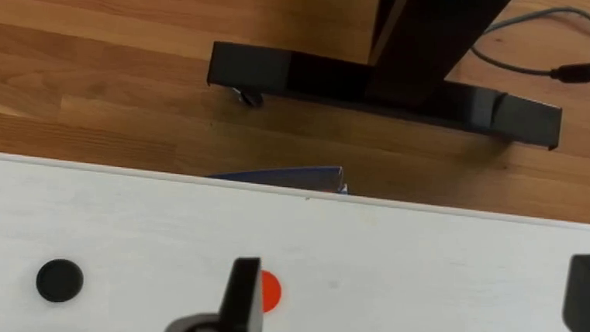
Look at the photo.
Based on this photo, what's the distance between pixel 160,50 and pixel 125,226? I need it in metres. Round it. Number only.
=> 0.78
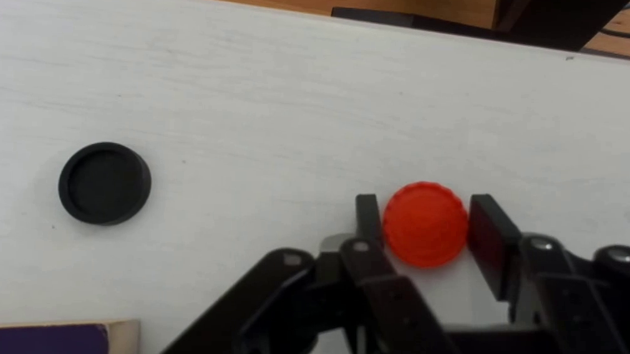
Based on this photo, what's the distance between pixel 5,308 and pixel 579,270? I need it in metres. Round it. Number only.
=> 0.19
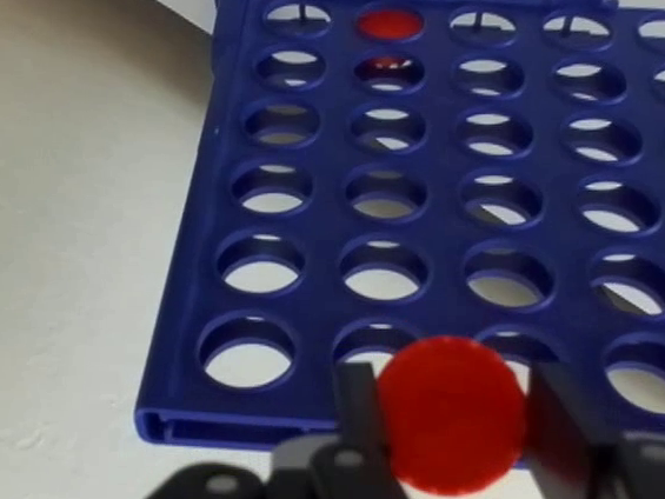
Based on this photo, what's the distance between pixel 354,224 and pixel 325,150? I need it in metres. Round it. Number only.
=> 0.03
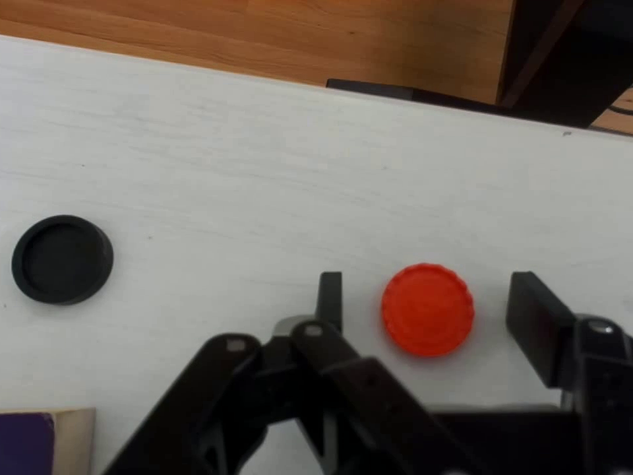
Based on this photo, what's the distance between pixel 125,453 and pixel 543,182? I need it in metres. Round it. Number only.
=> 0.16
